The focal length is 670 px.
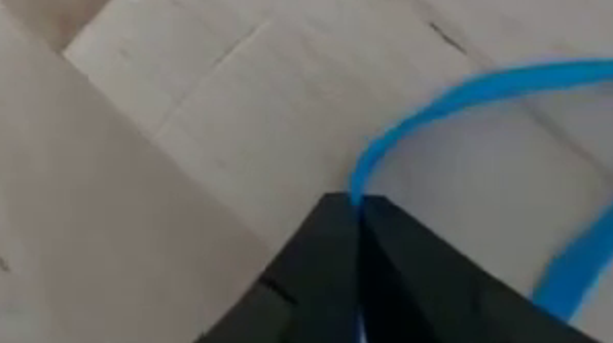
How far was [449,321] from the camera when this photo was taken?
67mm

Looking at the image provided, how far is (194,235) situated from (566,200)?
0.06 metres

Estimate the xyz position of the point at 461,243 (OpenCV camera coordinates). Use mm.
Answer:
(26, 12, 112)

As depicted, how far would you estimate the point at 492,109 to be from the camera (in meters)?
0.11

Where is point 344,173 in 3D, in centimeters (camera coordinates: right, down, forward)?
(0.6, 0.0, 11.0)

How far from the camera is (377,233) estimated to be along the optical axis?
0.295ft

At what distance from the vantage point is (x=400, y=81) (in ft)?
0.36

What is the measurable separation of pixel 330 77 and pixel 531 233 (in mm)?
42

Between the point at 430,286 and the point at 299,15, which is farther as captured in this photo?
the point at 299,15

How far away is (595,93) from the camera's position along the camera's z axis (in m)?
0.11

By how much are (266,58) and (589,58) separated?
2.09 inches

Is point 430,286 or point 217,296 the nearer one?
point 430,286

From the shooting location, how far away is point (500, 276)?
11.3 cm

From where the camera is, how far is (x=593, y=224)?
113 mm

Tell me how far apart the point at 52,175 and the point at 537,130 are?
8.0 centimetres

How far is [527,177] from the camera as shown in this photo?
11.1cm

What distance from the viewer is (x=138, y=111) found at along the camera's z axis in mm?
108

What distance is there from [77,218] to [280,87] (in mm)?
40

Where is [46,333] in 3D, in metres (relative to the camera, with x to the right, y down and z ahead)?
(-0.043, 0.027, 0.113)

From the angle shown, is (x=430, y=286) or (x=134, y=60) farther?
(x=134, y=60)

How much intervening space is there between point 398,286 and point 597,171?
2.05 inches
